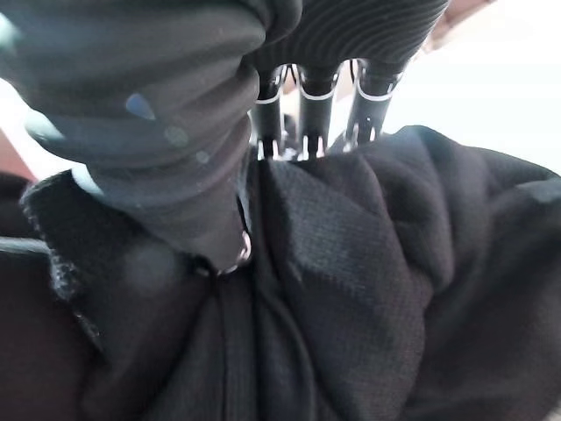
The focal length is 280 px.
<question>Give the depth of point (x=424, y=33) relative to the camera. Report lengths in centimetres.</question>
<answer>7.7 centimetres from the camera.</answer>
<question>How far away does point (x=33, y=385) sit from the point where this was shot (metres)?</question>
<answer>The camera is 0.062 metres from point (x=33, y=385).</answer>
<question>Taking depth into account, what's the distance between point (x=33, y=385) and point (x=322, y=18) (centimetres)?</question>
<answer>Roughly 10.7 centimetres in a straight line.</answer>
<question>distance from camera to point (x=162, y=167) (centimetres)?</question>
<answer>Point (x=162, y=167) sits about 5.5 centimetres away.</answer>
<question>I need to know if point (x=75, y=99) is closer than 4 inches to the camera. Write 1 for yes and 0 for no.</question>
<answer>1</answer>
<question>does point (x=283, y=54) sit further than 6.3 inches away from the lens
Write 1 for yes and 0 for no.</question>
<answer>0</answer>
